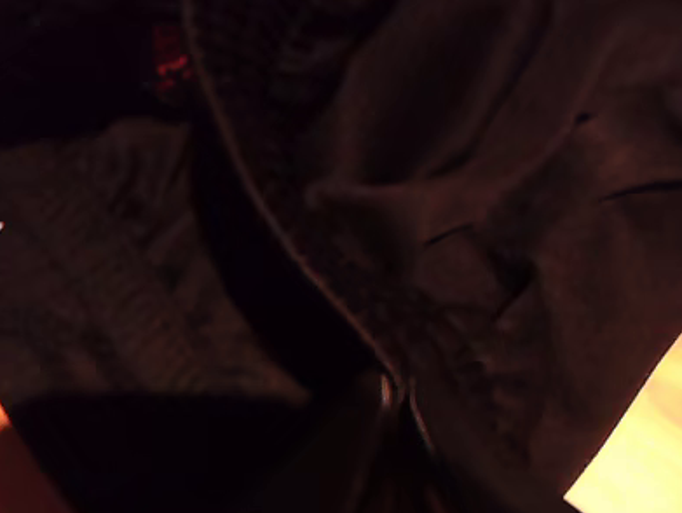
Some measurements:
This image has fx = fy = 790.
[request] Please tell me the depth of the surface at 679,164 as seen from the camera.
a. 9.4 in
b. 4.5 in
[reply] a
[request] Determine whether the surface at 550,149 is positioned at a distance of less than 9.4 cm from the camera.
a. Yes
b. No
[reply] b
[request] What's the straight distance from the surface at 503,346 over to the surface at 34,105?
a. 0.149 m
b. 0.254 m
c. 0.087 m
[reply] a
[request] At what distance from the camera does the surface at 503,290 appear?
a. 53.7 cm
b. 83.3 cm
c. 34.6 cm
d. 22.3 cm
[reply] d
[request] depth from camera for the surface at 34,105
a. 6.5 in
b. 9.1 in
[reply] b
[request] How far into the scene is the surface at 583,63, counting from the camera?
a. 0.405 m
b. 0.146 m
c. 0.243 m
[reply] c
